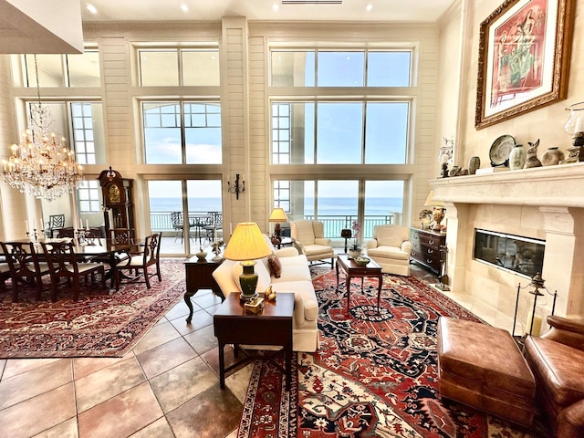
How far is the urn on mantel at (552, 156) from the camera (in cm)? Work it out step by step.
Edges: (541, 157), (564, 157)
Real size ≈ 22.4 cm
Size in the image = 564 - 541 = 23 px
Focal length ≈ 240 px
Depth = focal length · real size / size in the image = 240 · 22.4 / 23 = 233.7 cm
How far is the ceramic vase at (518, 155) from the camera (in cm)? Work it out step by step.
Edges: (517, 144), (517, 169)
Real size ≈ 28.6 cm
Size in the image = 169 - 144 = 25 px
Depth = focal length · real size / size in the image = 240 · 28.6 / 25 = 274.6 cm
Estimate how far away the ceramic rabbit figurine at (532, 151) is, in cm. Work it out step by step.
Edges: (530, 142), (532, 167)
Real size ≈ 26.9 cm
Size in the image = √((532 - 530)² + (167 - 142)²) = 25 px
Depth = focal length · real size / size in the image = 240 · 26.9 / 25 = 258.2 cm
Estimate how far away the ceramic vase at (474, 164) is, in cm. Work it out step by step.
Edges: (475, 156), (473, 174)
Real size ≈ 26.3 cm
Size in the image = √((475 - 473)² + (174 - 156)²) = 18 px
Depth = focal length · real size / size in the image = 240 · 26.3 / 18 = 350.7 cm
